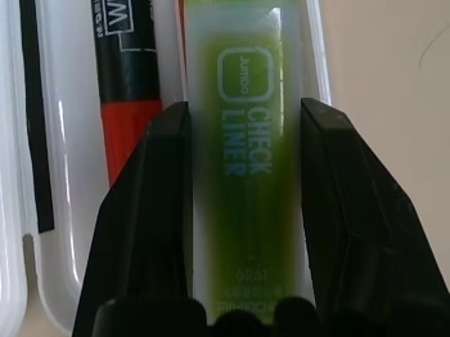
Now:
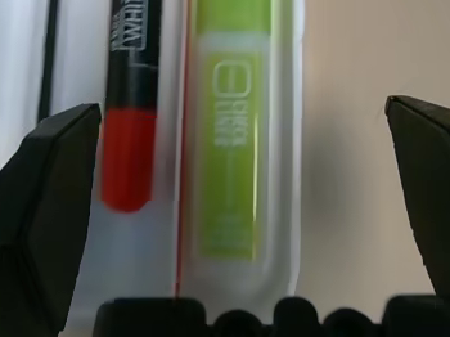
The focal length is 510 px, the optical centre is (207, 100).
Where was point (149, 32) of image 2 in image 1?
[136, 10]
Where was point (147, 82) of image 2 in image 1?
[142, 67]
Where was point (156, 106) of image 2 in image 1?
[158, 93]
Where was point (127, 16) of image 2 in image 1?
out of view
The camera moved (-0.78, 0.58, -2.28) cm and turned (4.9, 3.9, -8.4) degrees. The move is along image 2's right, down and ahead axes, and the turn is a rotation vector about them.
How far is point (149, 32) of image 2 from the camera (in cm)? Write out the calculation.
In image 1: (136, 10)
Lens distortion: small
With the camera's turn undone = (136, 10) rotated by (-4.9, -3.9, 8.4) degrees = (112, 42)
Disparity in x = 112 - 149 = -37 px
Pixels from centre = 112 - 207 = -95 px
Depth = (focal length * move right - pixels from centre * move ahead) / disparity = (510 * (-0.78) - (-95) * (-2.28)) / (-37) = (-397.8 - 216.6) / (-37) = -614.4 / (-37) = 16.6 cm
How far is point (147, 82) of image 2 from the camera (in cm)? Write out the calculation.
In image 1: (142, 67)
Lens distortion: small
With the camera's turn undone = (142, 67) rotated by (-4.9, -3.9, 8.4) degrees = (109, 99)
Disparity in x = 109 - 147 = -38 px
Pixels from centre = 109 - 207 = -98 px
Depth = (focal length * move right - pixels from centre * move ahead) / disparity = (510 * (-0.78) - (-98) * (-2.28)) / (-38) = (-397.8 - 223.44) / (-38) = -621.24 / (-38) = 16.3 cm
